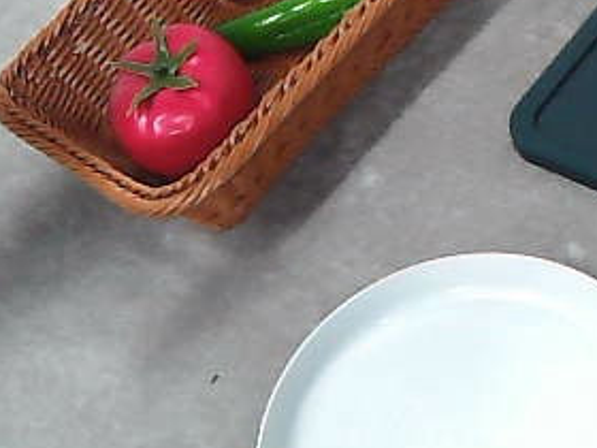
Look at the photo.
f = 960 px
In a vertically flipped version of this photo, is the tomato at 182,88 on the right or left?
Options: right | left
left
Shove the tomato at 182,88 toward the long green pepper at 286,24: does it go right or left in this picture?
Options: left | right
right
